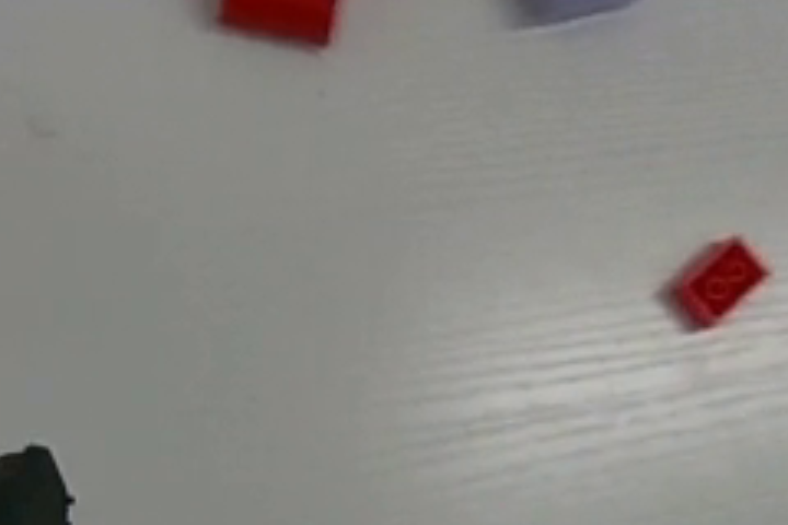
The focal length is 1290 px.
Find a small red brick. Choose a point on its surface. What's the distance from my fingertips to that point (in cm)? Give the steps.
Where the fingertips would meet: pixel (426, 486), depth: about 14.9 cm
Small red brick: pixel (717, 283), depth: about 36.8 cm
Ahead = object depth - fingertip depth = 36.8 - 14.9 = 21.9 cm
Right of the fingertips: about 7.3 cm
Down from the fingertips: about -3.1 cm
Total distance = sqrt(ahead^2 + right^2 + down^2) = sqrt(21.9^2 + 7.3^2 + (-3.1)^2) = 23.3 cm
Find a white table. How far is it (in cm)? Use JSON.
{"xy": [540, 398], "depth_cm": 36.1}
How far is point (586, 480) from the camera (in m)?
0.361
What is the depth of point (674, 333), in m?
0.371
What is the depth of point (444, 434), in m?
0.355
